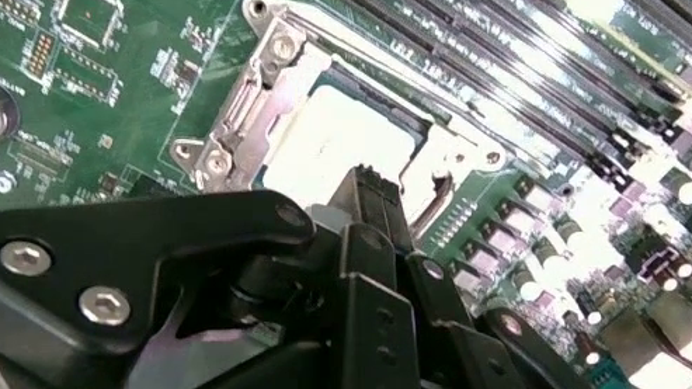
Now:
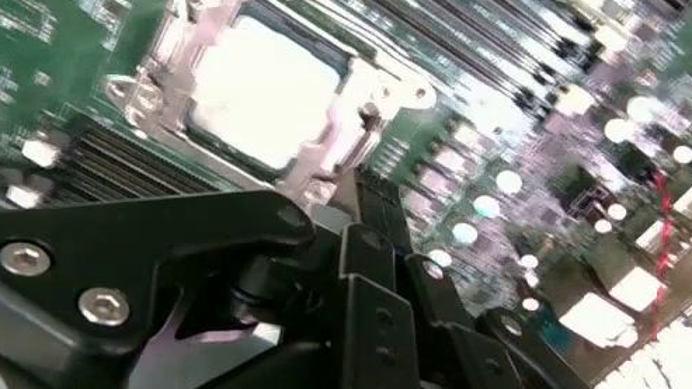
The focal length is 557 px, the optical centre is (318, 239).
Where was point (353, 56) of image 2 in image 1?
[429, 123]
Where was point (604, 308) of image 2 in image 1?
[670, 364]
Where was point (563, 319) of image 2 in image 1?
[631, 377]
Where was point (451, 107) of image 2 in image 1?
[523, 170]
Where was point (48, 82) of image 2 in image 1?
[111, 144]
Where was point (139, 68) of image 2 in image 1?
[208, 132]
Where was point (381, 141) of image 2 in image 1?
[450, 202]
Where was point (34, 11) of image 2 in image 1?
[101, 76]
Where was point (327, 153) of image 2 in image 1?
hidden
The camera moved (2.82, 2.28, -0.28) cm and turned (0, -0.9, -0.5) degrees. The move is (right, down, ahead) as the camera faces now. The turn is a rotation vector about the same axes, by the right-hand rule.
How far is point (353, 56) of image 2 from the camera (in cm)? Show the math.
Match in image 1: (429, 123)
Lens distortion: small
With the camera's turn undone = (429, 123) rotated by (0, 0.9, 0.5) degrees = (439, 124)
Parallax in x = 439 - 353 = 86 px
Pixels from centre = 439 - 318 = 121 px
Depth = (focal length * move right - pixels from centre * move ahead) / parallax = (557 * 2.82 - 121 * (-0.28)) / 86 = (1570.74 - (-33.88)) / 86 = 1604.62 / 86 = 18.7 cm
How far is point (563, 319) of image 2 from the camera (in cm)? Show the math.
Match in image 1: (631, 377)
Lens distortion: small
With the camera's turn undone = (631, 377) rotated by (0, 0.9, 0.5) degrees = (641, 381)
Parallax in x = 641 - 563 = 78 px
Pixels from centre = 641 - 318 = 323 px
Depth = (focal length * move right - pixels from centre * move ahead) / parallax = (557 * 2.82 - 323 * (-0.28)) / 78 = (1570.74 - (-90.44)) / 78 = 1661.18 / 78 = 21.3 cm
